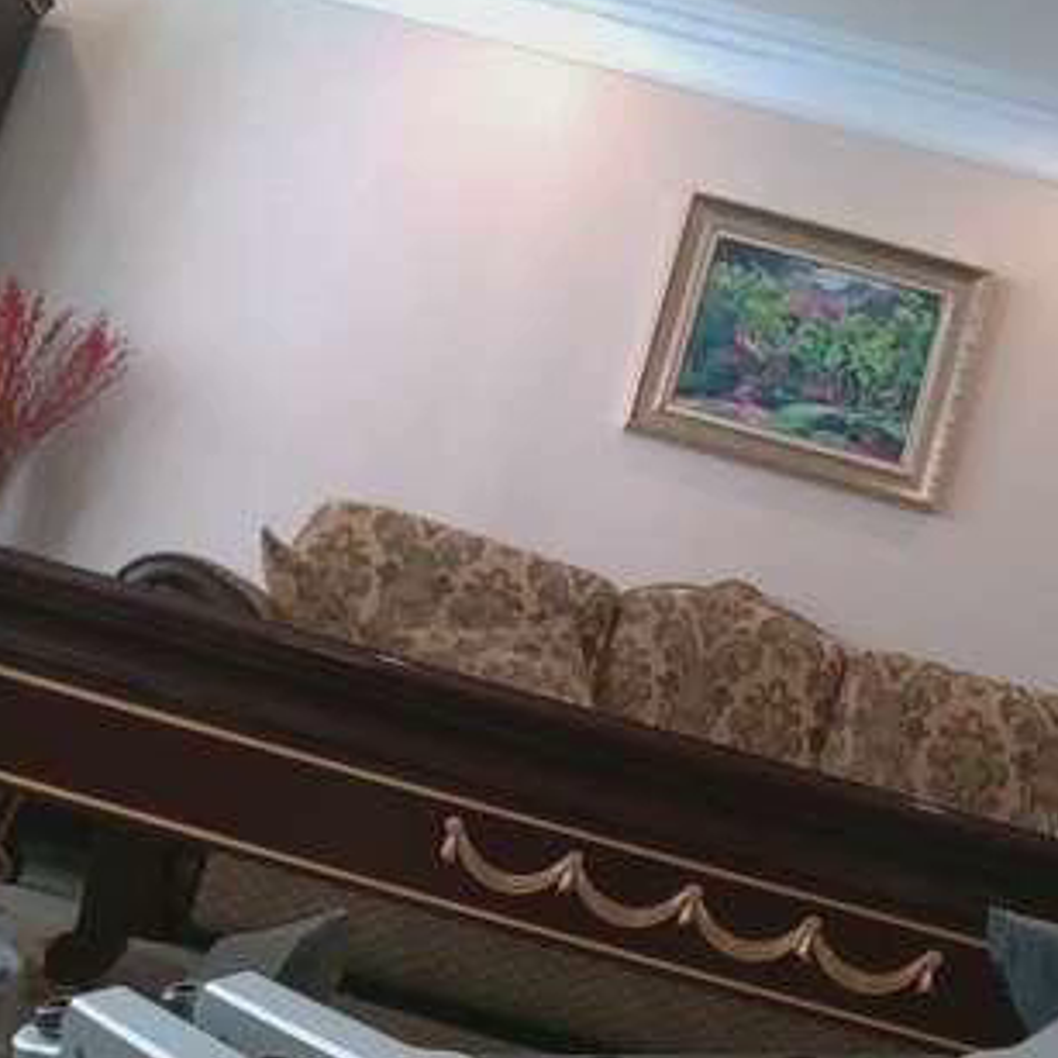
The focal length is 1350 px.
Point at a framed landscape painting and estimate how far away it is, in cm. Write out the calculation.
Position in the image: (811, 346)
Edges: (662, 309), (958, 391)
Size in the image = √((958 − 662)² + (391 − 309)²) = 307 px
Actual size ≈ 76.9 cm
Distance from the camera = focal length × actual size / size in the image = 1350 × 76.9 / 307 = 338.2 cm
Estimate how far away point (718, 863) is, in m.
1.19
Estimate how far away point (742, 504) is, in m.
3.35
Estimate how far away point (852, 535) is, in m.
3.33
